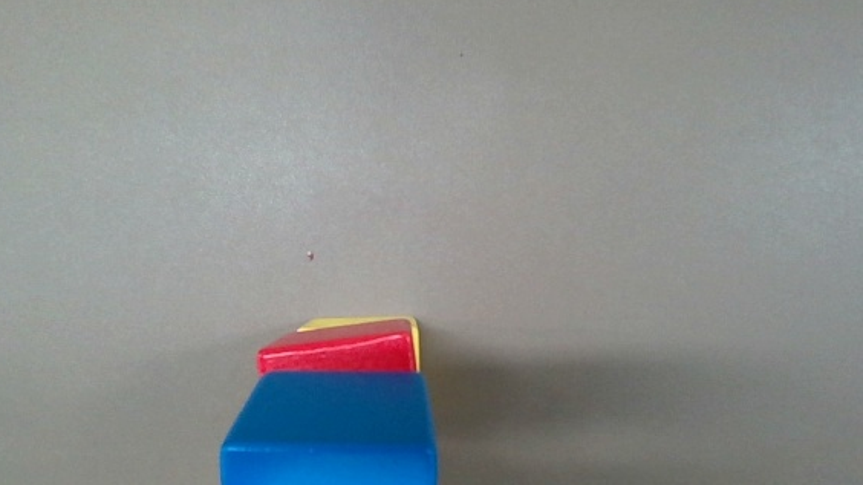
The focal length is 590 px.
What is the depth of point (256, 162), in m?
0.28
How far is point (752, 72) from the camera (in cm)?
26.5
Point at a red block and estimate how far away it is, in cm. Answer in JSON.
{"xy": [378, 345], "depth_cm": 19.3}
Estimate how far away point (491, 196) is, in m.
0.27
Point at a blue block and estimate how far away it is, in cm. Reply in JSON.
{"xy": [328, 455], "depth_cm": 12.7}
